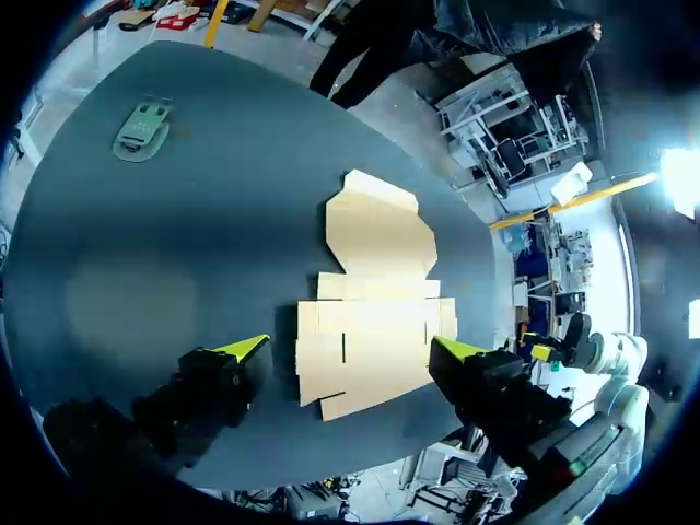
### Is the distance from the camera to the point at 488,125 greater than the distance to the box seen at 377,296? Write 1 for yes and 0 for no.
1

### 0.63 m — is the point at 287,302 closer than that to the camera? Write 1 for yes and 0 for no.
1

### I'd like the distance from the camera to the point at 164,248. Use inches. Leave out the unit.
7.7

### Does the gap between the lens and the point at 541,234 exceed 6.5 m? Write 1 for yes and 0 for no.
0

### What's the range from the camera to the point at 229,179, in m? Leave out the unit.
0.255

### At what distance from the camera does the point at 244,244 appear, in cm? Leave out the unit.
25.5

